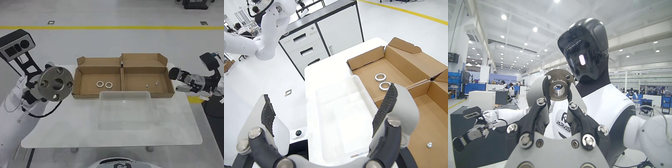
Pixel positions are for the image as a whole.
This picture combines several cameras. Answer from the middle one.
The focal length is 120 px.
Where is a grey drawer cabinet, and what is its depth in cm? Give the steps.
Position in the image: (316, 41)
Endpoints: (288, 56), (358, 13)
Span in the image = √((358 − 288)² + (56 − 13)²) = 82 px
Physical span ≈ 74.0 cm
Depth = focal length × physical span / span in the image = 120 × 74.0 / 82 = 108.3 cm
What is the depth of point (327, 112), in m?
0.549
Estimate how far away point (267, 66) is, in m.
3.161
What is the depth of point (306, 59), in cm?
118.0
